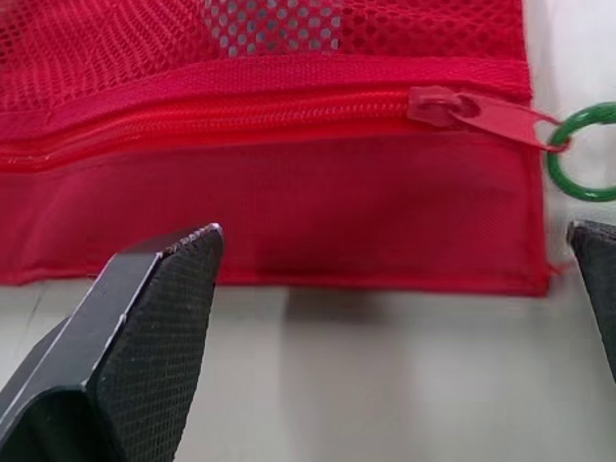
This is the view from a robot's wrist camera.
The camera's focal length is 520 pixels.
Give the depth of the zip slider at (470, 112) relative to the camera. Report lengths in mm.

~97 mm

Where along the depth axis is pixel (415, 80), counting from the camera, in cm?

~10.4 cm

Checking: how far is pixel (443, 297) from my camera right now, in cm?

~10.2 cm

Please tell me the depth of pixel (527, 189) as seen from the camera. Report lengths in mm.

~98 mm

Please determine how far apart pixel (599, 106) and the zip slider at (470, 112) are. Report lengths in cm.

~2.8 cm

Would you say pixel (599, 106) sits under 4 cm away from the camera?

no

